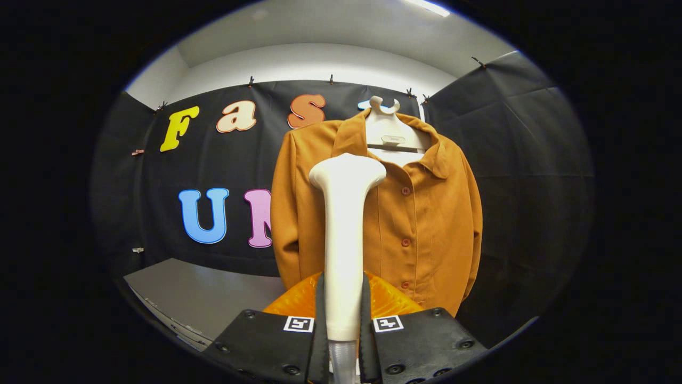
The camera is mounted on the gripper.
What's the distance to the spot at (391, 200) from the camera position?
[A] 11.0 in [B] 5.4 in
A
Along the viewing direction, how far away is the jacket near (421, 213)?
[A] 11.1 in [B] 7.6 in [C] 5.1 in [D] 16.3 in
A
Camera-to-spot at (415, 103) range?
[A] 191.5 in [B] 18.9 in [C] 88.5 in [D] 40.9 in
D
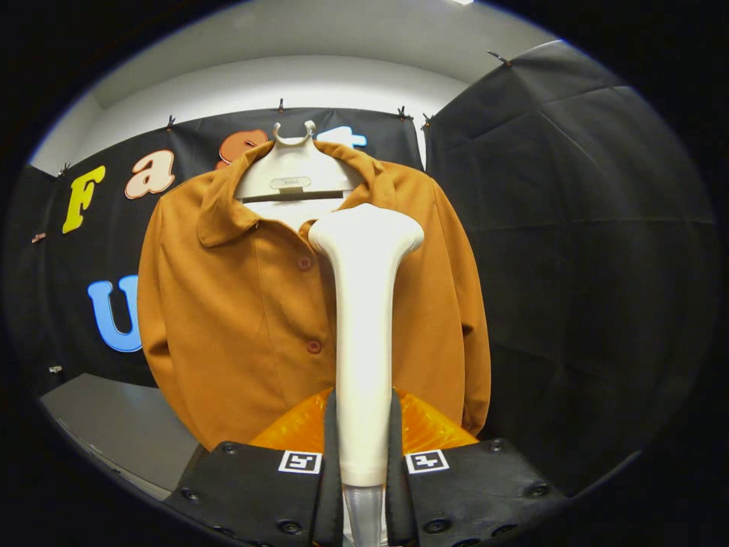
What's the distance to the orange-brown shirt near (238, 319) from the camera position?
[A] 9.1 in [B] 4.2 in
A
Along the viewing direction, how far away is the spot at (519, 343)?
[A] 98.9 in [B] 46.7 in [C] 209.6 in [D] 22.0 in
D
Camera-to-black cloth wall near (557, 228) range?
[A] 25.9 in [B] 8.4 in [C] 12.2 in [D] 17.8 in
D
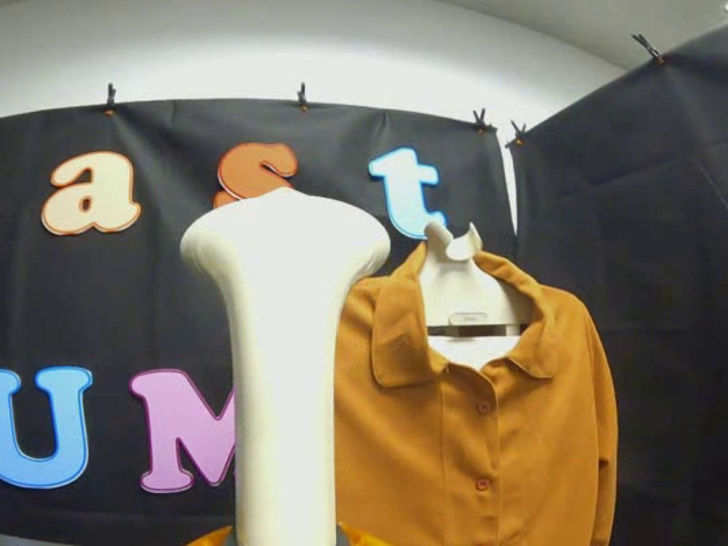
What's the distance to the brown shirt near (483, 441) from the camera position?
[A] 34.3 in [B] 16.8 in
B
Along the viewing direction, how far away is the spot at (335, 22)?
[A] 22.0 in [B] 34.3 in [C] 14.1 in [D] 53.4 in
D
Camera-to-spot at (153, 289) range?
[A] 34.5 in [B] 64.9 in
A
